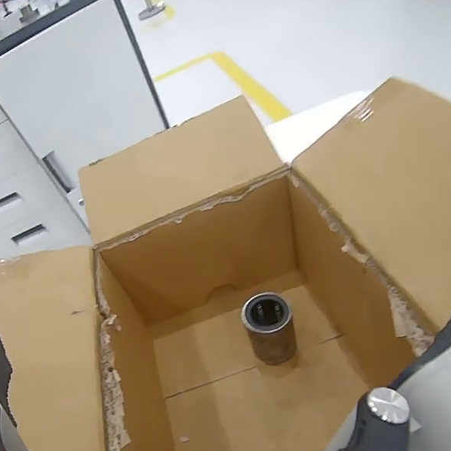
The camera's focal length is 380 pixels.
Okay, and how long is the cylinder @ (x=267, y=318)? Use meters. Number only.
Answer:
0.08
